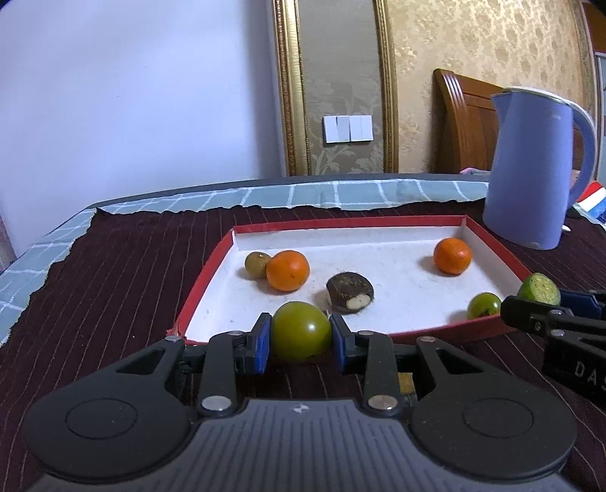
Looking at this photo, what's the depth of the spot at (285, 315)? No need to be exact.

Around 0.14 m

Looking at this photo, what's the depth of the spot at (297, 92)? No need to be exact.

Around 0.76 m

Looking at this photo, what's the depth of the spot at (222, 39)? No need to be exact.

Around 0.71 m

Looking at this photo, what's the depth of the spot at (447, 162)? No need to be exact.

Around 1.00 m

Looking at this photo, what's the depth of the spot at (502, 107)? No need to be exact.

Around 0.30 m

